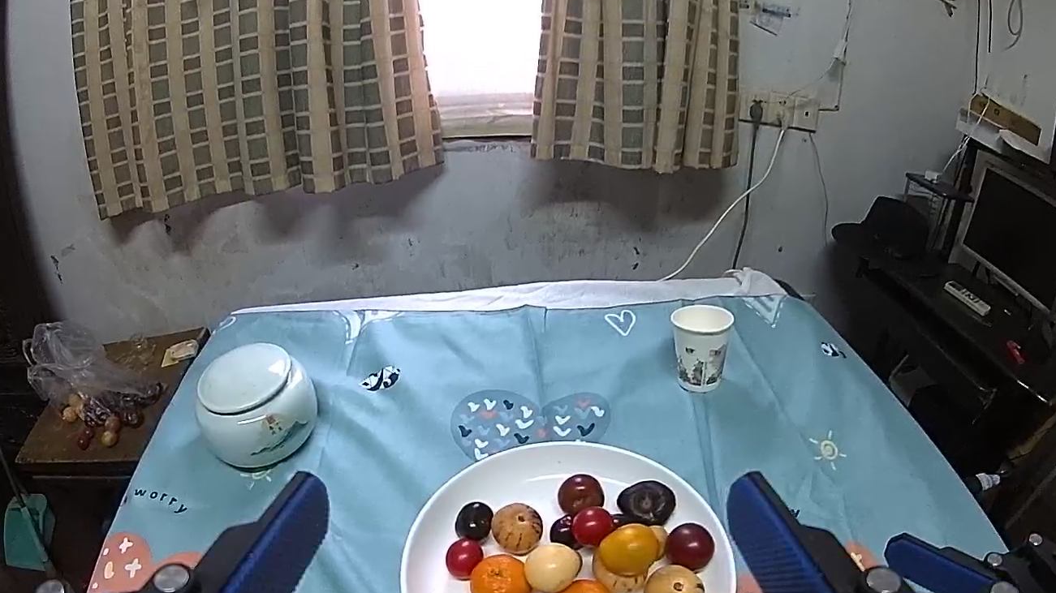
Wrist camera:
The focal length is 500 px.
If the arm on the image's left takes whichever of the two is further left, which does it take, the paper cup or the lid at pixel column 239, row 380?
the lid
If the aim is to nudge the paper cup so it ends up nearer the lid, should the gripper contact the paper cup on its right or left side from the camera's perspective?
right
